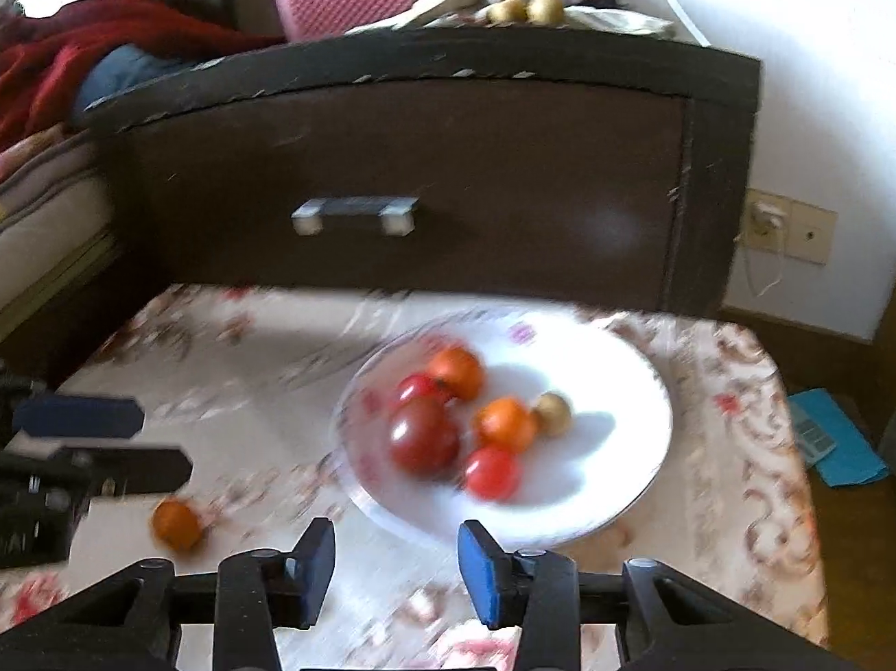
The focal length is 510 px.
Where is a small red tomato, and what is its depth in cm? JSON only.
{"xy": [492, 470], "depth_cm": 24.6}
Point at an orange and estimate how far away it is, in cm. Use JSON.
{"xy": [507, 423], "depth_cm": 25.9}
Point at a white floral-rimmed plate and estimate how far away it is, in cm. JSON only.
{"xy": [583, 476], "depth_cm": 25.8}
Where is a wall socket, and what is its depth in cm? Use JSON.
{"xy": [804, 238], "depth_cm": 54.8}
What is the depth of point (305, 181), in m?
0.360
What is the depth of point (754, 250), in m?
0.596
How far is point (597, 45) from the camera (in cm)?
22.7
